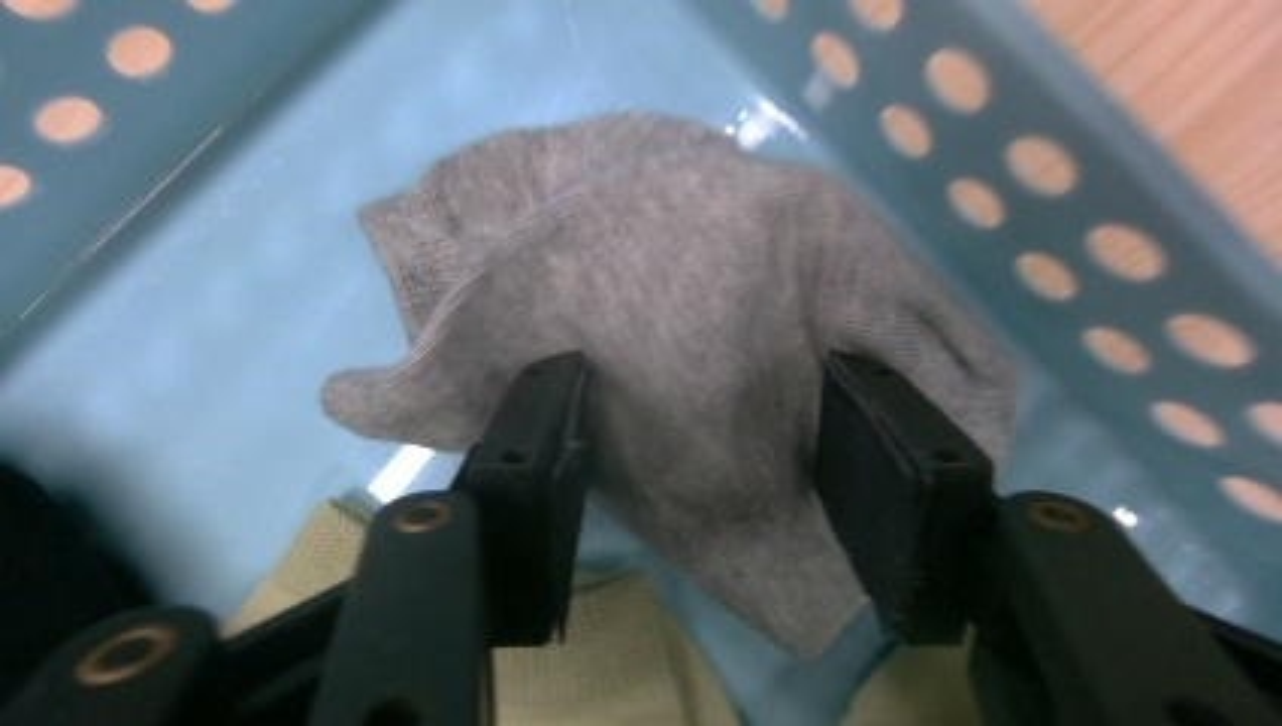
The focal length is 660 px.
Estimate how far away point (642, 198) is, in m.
0.09
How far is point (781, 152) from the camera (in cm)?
11.9
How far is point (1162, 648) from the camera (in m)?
0.05
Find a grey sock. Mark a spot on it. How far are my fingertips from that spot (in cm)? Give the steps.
Where the fingertips would meet: pixel (697, 406), depth: about 11.4 cm
Grey sock: pixel (603, 237), depth: about 9.4 cm
Ahead = object depth - fingertip depth = 9.4 - 11.4 = -2.0 cm
Right of the fingertips: about -1.5 cm
Down from the fingertips: about -2.5 cm
Straight-line distance = sqrt(ahead^2 + right^2 + down^2) = sqrt((-2.0)^2 + (-1.5)^2 + (-2.5)^2) = 3.5 cm
